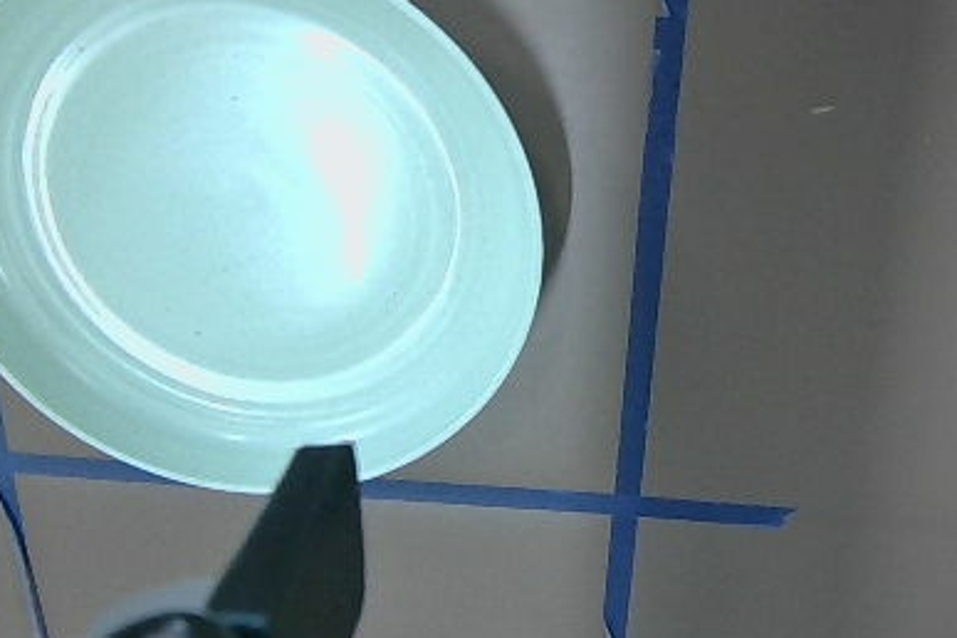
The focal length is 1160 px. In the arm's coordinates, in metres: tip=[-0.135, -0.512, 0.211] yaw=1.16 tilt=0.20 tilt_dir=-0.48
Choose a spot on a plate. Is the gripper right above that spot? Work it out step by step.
Plate: pixel (231, 211)
Going straight down, the gripper lands at: (679, 38)
Error right in the image ≈ -0.148 m
Error up in the image ≈ -0.055 m
Image right, in the arm's axes = (cos(yaw), sin(yaw)) = (cos(1.16), sin(1.16)) = (0.399, 0.917)
Image up, in the arm's axes = (-sin(yaw), cos(yaw)) = (-0.917, 0.399)
Move = error right · image right + error up · image up = -0.148 · (0.399, 0.917) + (-0.055) · (-0.917, 0.399) = (-0.009, -0.158) m
Goal = tip + move = (-0.135, -0.512) + (-0.009, -0.158) = (-0.144, -0.670) m
Distance to move = √((-0.009)² + (-0.158)²) = 0.158 m
Lined up (within 0.02 m)? 0.158 ≥ 0.02, so no
